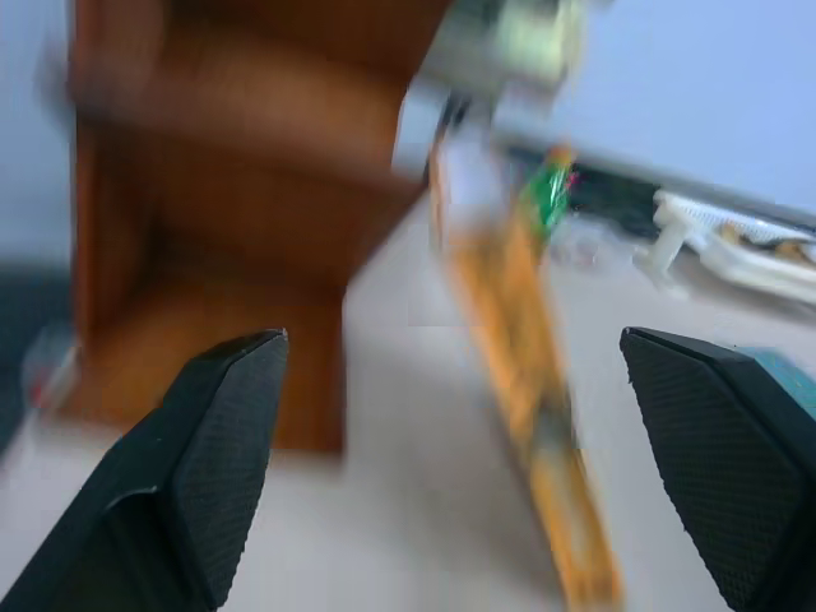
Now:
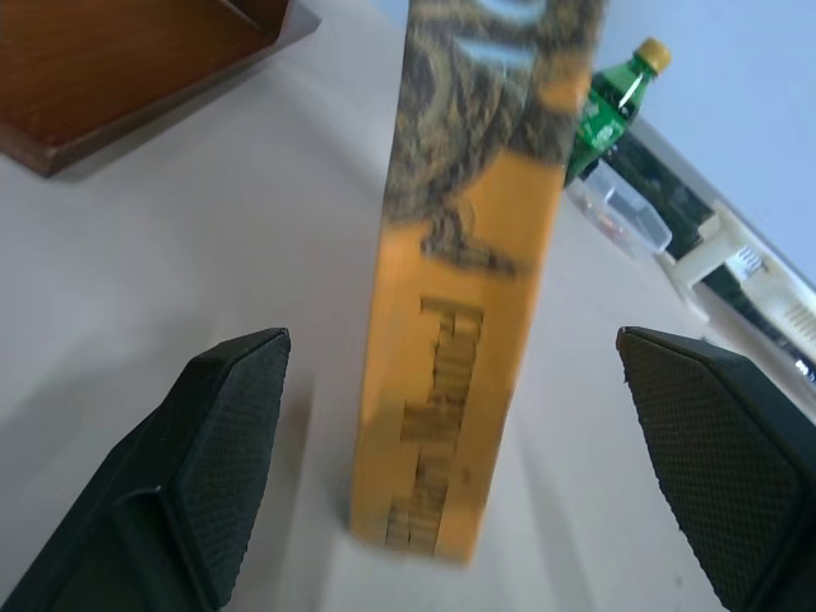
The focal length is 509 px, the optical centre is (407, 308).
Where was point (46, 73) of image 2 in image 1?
[295, 407]
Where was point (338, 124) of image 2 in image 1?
[397, 325]
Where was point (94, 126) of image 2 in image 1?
[325, 422]
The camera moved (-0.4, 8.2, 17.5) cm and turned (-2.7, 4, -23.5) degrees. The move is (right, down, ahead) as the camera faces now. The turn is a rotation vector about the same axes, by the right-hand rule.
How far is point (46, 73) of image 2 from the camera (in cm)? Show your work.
Same point in image 1: (295, 407)
Lens distortion: small
Without the rotation = (295, 407) rotated by (2.7, -4, 23.5) degrees = (233, 324)
Disparity in y = 324 - 73 = 251 px
Pixels from centre = 324 - 308 = 16 px
Depth = (focal length * move down - pixels from centre * move ahead) / disparity = (509 * 8.2 - 16 * 17.5) / 251 = (4173.8 - 280) / 251 = 3893.8 / 251 = 15.5 cm
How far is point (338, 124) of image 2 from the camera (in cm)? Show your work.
Same point in image 1: (397, 325)
Lens distortion: small
Without the rotation = (397, 325) rotated by (2.7, -4, 23.5) degrees = (361, 289)
Disparity in y = 289 - 124 = 165 px
Pixels from centre = 289 - 308 = -19 px
Depth = (focal length * move down - pixels from centre * move ahead) / disparity = (509 * 8.2 - (-19) * 17.5) / 165 = (4173.8 - (-332.5)) / 165 = 4506.3 / 165 = 27.3 cm
